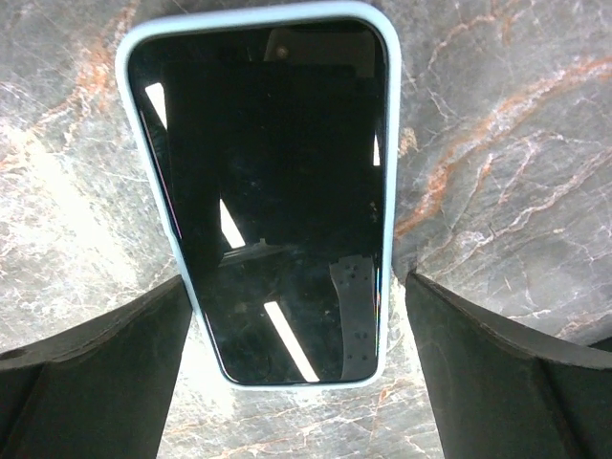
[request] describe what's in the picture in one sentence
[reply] A phone with a black screen and a pale-blue edge lies on a speckled, veined stone-like surface, with two dark gripper fingers reaching in from the bottom.
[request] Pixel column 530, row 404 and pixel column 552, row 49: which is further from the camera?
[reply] Pixel column 552, row 49.
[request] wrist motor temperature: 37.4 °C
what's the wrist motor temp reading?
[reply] 37.4 °C
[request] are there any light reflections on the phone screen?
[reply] Yes, several bright strips of light reflect off the screen.
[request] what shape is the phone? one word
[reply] Rectangular
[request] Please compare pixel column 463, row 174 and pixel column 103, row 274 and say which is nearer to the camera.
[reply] Pixel column 463, row 174.
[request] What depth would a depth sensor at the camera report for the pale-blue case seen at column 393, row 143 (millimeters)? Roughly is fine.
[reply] 109 mm.
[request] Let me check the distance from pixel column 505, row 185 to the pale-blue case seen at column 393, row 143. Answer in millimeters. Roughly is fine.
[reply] 49 mm.
